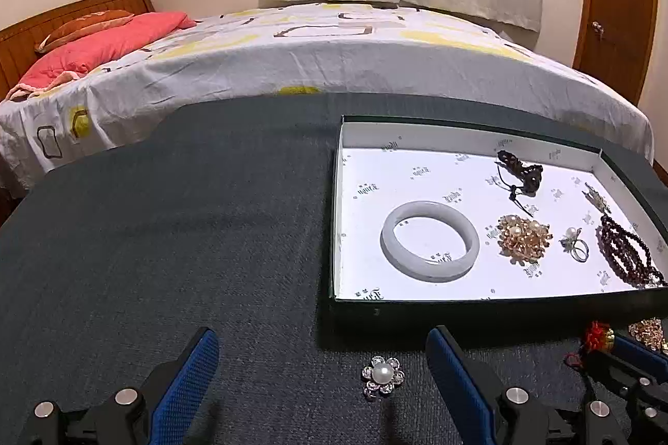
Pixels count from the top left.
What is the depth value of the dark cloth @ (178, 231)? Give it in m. 0.233 m.
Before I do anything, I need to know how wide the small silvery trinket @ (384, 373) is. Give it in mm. 19 mm.
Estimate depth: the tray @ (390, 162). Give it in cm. 28.7 cm.
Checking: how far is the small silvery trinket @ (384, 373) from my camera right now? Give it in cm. 14.8 cm.
